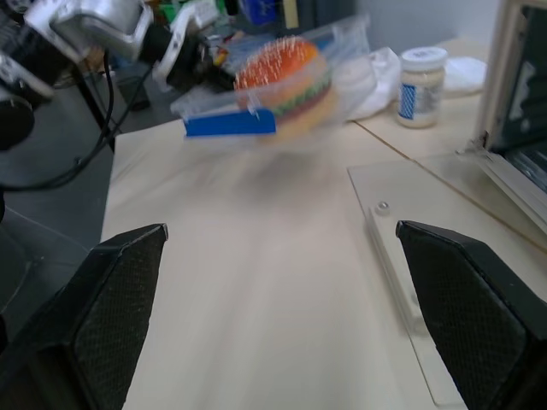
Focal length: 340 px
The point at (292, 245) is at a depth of 34.3cm.
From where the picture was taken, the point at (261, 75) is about 33.7cm away.
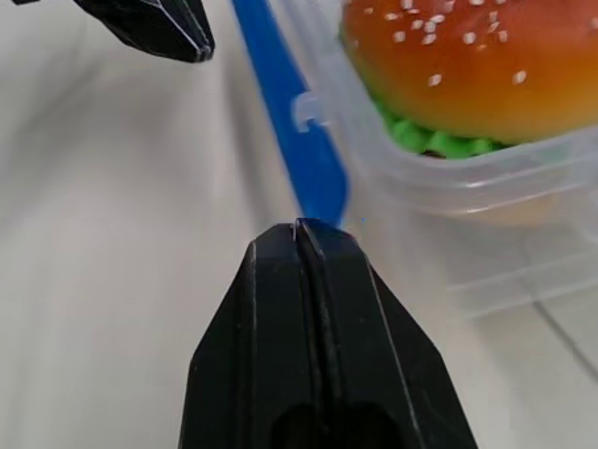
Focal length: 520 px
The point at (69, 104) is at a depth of 28.2cm.
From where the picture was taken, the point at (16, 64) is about 31.6cm away.
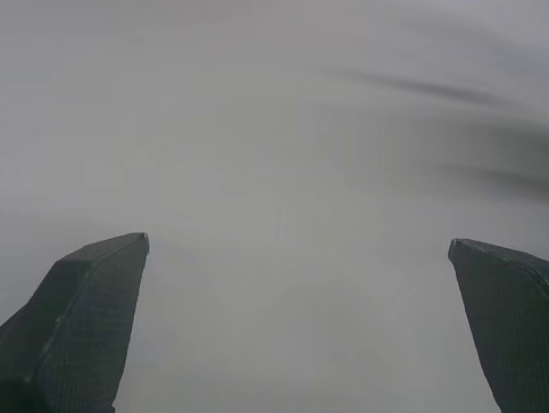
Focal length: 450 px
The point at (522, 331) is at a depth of 7.3cm.
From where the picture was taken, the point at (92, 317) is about 7.0cm away.
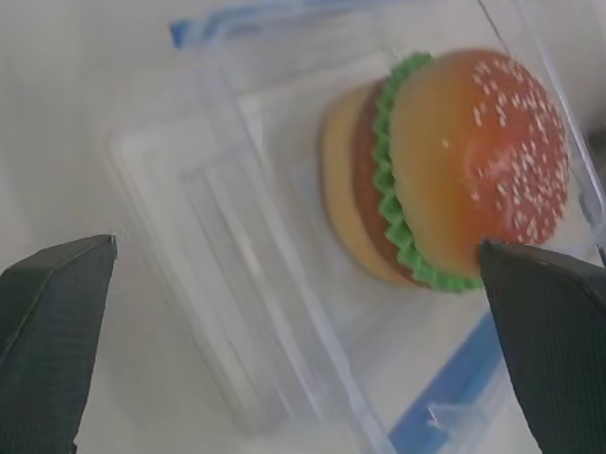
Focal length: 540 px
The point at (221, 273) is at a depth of 17.4cm.
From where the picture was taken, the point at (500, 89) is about 20.2cm away.
